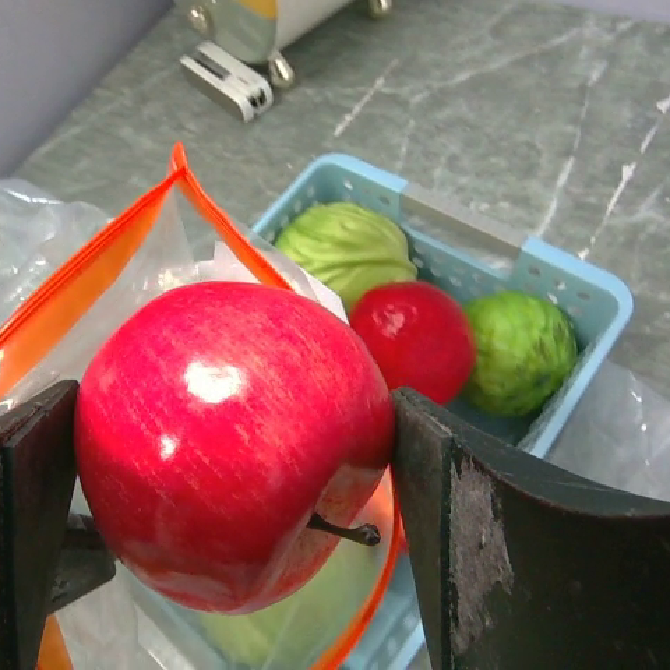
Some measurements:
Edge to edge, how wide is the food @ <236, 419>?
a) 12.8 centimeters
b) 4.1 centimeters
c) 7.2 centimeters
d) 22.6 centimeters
c
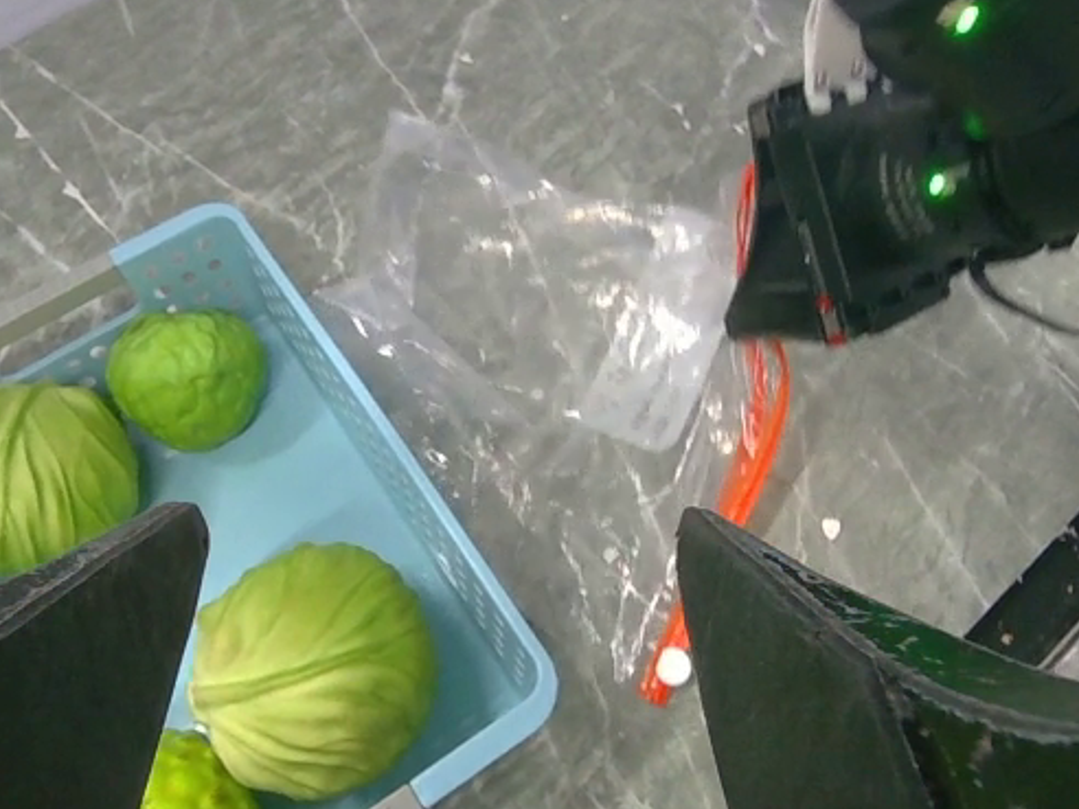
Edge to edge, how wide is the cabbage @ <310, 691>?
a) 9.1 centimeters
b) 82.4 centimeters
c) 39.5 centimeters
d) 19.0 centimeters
a
